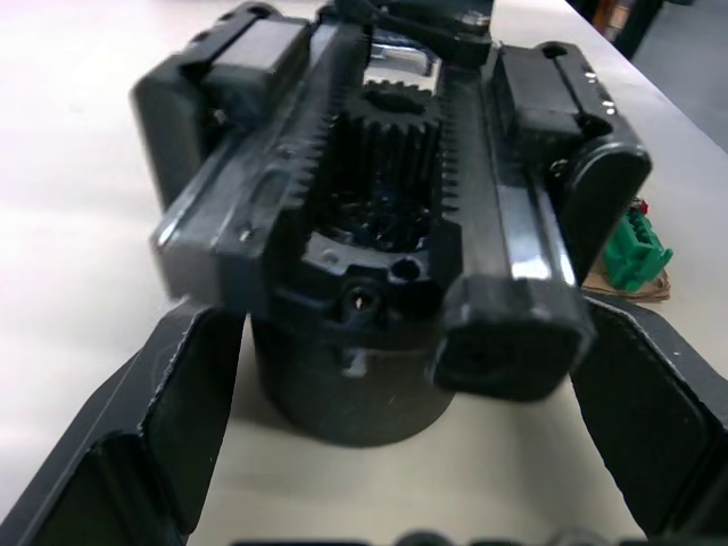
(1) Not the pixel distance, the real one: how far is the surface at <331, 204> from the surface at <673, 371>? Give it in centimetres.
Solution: 6 cm
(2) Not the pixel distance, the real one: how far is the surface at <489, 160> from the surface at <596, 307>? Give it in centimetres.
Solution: 4 cm
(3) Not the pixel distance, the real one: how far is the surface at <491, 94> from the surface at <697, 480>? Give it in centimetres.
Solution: 6 cm
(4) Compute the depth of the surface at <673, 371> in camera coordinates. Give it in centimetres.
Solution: 6 cm
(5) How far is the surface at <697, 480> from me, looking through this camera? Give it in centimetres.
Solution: 6 cm
